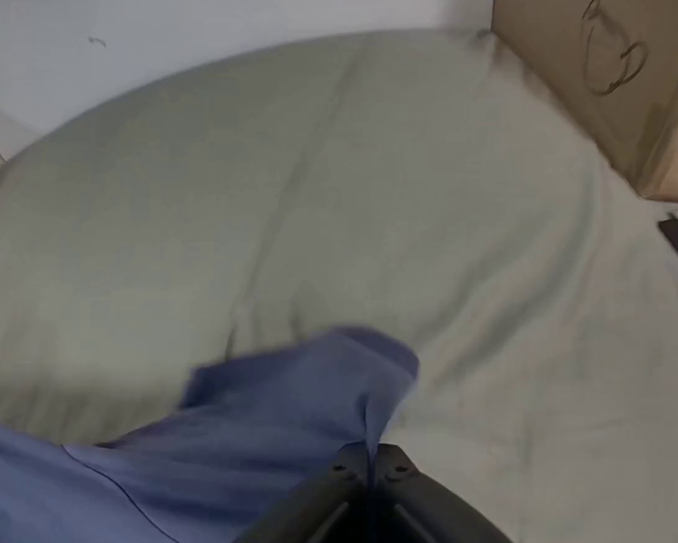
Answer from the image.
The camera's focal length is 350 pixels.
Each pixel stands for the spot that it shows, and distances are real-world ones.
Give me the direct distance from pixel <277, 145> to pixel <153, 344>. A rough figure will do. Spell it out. Twenty-seven centimetres.
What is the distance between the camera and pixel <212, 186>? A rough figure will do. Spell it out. Thirty-eight centimetres.
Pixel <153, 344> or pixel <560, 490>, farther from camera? Pixel <153, 344>.
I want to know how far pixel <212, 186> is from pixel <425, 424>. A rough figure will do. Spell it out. Thirty-three centimetres.
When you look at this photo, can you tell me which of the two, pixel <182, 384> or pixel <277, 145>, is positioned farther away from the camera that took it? Pixel <277, 145>.
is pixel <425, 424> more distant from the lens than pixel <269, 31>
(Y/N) N.
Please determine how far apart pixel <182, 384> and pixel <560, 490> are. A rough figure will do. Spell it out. Twenty-eight centimetres.
